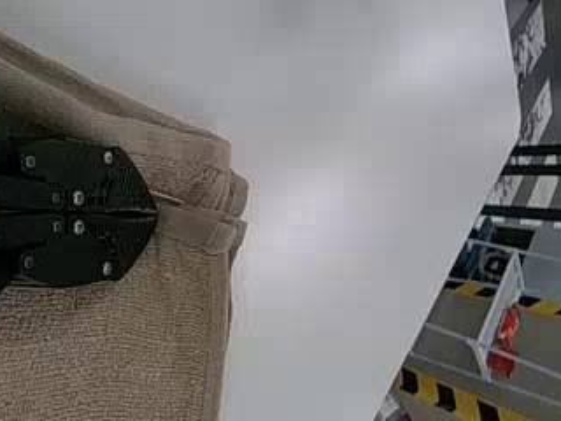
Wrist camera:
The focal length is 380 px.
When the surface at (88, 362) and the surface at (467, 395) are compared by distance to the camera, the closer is the surface at (88, 362).
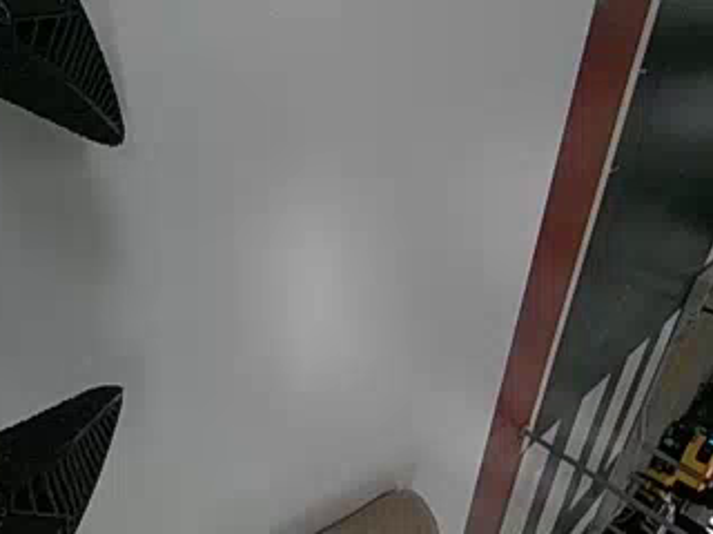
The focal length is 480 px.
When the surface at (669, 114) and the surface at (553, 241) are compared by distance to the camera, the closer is the surface at (553, 241).
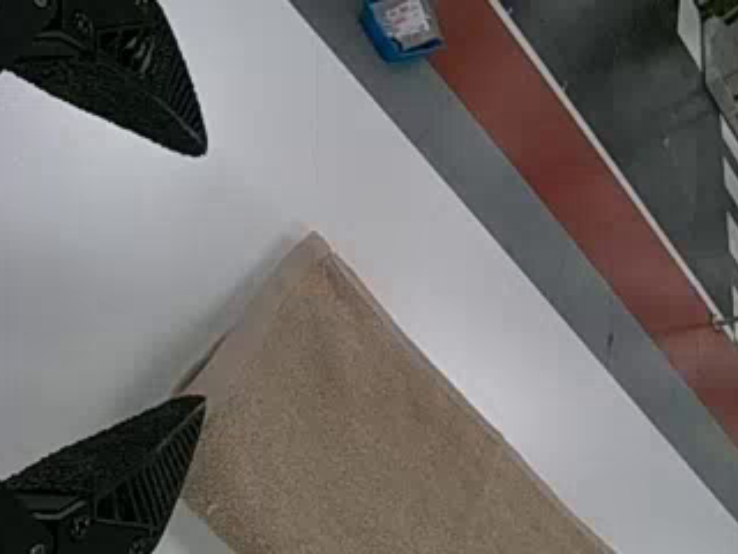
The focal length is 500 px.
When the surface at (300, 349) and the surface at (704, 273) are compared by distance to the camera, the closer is the surface at (300, 349).
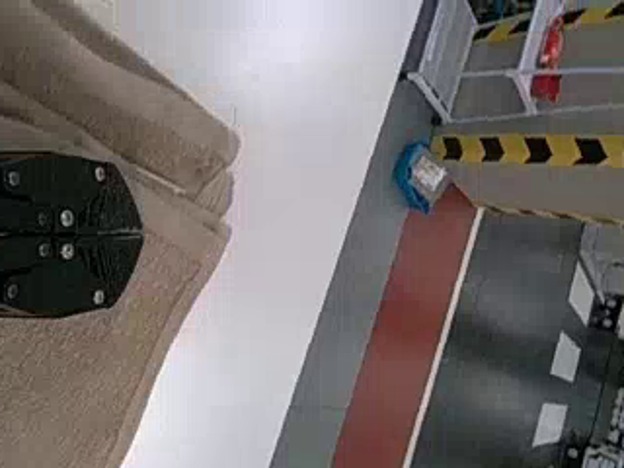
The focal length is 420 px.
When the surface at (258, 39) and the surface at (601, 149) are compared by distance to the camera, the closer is the surface at (258, 39).
